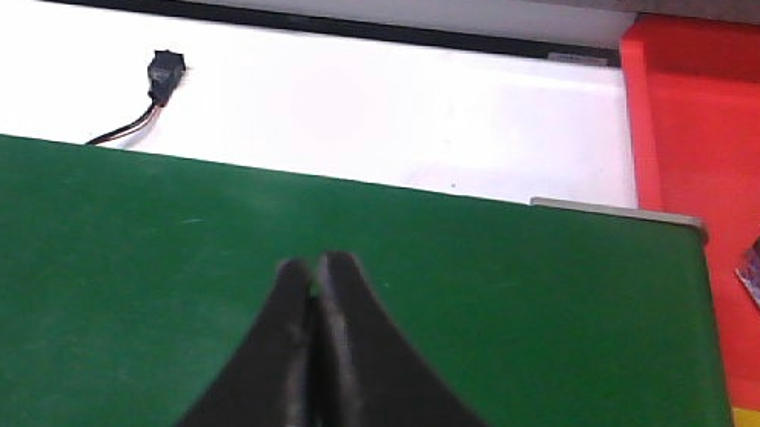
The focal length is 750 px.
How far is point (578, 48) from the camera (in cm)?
52.3
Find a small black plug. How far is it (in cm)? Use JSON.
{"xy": [166, 69], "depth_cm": 50.6}
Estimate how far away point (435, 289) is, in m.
0.329
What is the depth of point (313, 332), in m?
0.089
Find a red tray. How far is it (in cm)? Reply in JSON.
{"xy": [716, 88], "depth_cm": 49.5}
